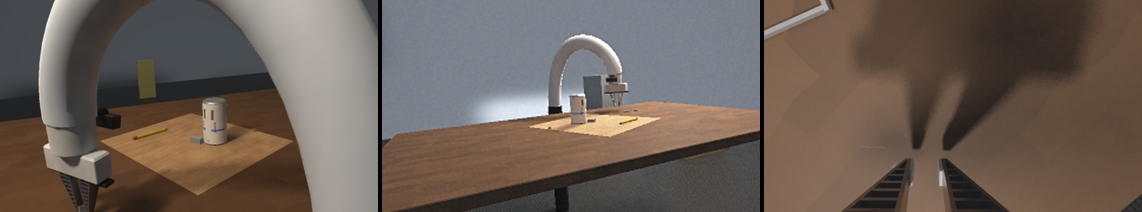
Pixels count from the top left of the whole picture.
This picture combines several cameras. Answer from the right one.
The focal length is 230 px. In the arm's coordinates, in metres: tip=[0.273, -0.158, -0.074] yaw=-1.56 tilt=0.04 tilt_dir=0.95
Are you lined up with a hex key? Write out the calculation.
Hex key: at (787, 22)
Where the gripper would land: (926, 156)
Offset right in the image ≈ -0.086 m
Offset up in the image ≈ 0.087 m
Image right, in the arm's axes = (cos(yaw), sin(yaw)) = (cos(-1.56), sin(-1.56)) = (0.011, -1.000)
Image up, in the arm's axes = (-sin(yaw), cos(yaw)) = (1.000, 0.011)
Move = offset right · image right + offset up · image up = -0.086 · (0.011, -1.000) + 0.087 · (1.000, 0.011) = (0.086, 0.087) m
Target = tip + move = (0.273, -0.158) + (0.086, 0.087) = (0.359, -0.071) m
Length of the move = √(0.086² + 0.087²) = 0.122 m
Lined up (within 0.02 m)? 0.122 ≥ 0.02, so no
